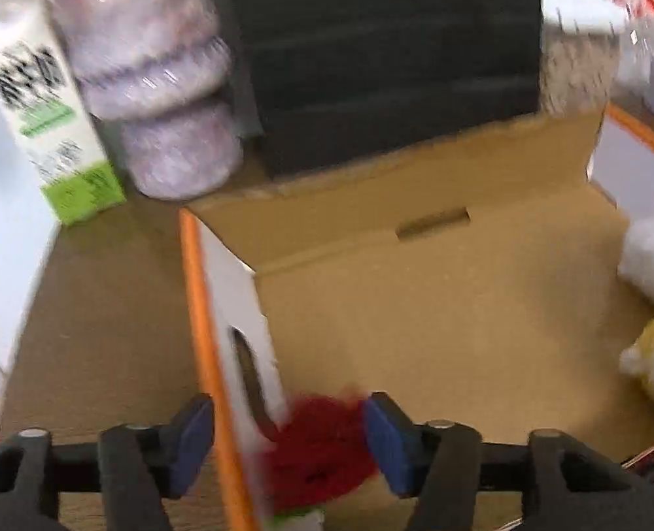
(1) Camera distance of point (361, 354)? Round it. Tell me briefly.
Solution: Point (361, 354) appears at a camera distance of 28 cm.
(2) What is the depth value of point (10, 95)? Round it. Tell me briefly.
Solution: The camera depth at point (10, 95) is 33 cm.
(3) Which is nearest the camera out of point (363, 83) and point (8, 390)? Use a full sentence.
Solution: Weighing point (363, 83) against point (8, 390) for camera distance, the nearer is point (8, 390).
